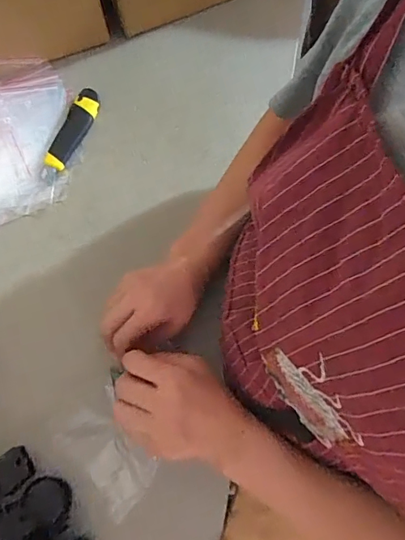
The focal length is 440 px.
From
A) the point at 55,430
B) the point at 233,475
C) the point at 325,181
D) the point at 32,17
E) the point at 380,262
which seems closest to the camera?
the point at 380,262

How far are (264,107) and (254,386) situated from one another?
0.39m

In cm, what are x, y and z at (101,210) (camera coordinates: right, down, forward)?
(-13.9, -8.4, 58.5)

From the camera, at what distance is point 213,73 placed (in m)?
0.65

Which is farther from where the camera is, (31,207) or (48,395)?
(31,207)

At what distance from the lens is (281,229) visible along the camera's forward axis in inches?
11.10

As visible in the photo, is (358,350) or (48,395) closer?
(358,350)

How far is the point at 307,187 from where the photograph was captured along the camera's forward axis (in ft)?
0.87

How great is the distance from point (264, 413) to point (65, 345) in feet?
0.80

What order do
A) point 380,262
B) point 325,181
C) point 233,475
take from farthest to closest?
1. point 233,475
2. point 325,181
3. point 380,262

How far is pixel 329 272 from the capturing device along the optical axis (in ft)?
0.85

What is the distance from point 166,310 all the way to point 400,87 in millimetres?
316

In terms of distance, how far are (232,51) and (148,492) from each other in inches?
23.92

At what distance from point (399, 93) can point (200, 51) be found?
1.682 ft

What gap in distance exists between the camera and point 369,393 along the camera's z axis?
0.26 meters

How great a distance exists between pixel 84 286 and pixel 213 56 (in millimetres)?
418

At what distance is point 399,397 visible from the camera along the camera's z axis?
9.35 inches

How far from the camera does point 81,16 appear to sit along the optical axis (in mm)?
600

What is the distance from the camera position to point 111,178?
599 mm

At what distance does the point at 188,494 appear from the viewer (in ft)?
1.55

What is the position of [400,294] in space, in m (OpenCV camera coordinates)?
(0.095, 0.009, 0.220)

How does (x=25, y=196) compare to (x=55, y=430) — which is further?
(x=25, y=196)

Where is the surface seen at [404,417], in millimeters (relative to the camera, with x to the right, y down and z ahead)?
(101, 71, 241)
